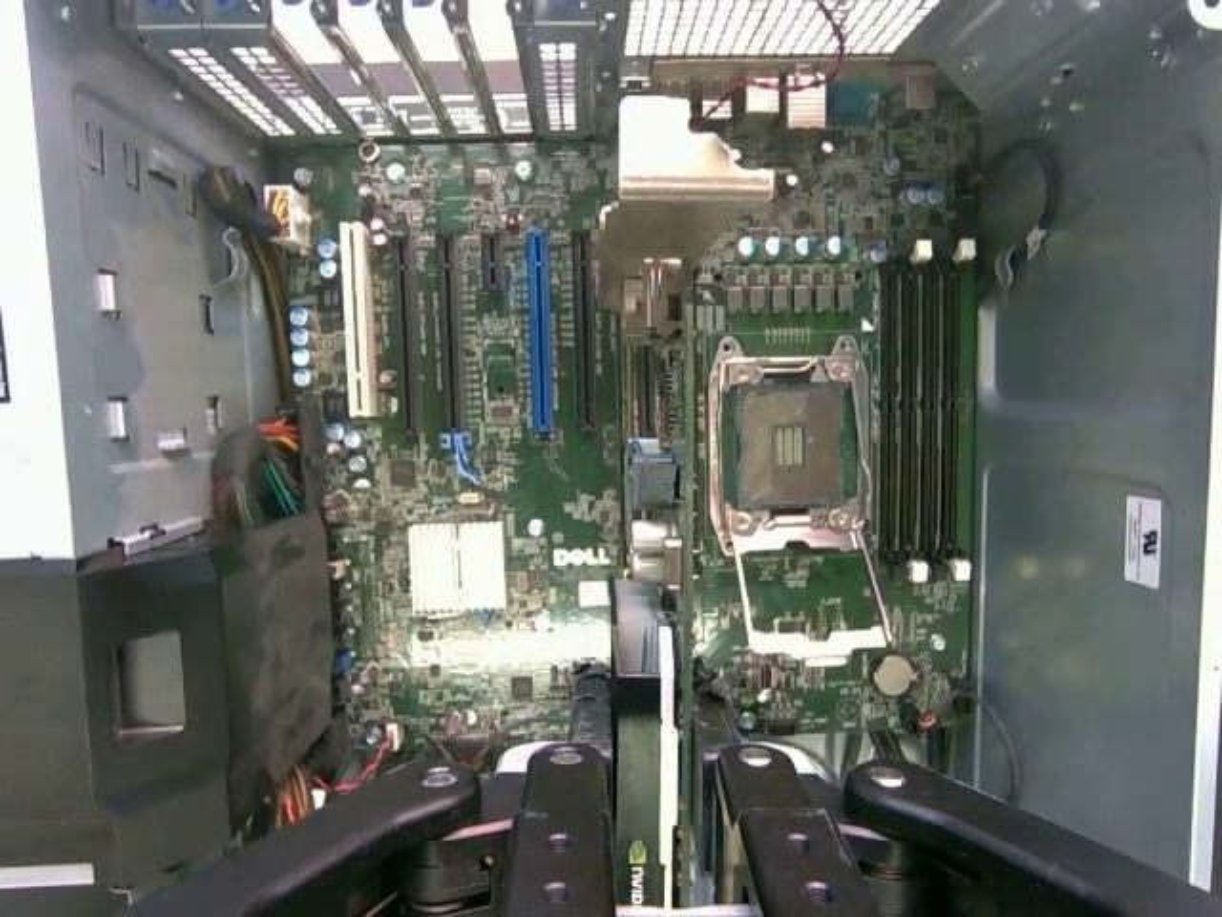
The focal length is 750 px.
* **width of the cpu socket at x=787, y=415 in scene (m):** 0.08
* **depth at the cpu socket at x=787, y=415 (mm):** 354
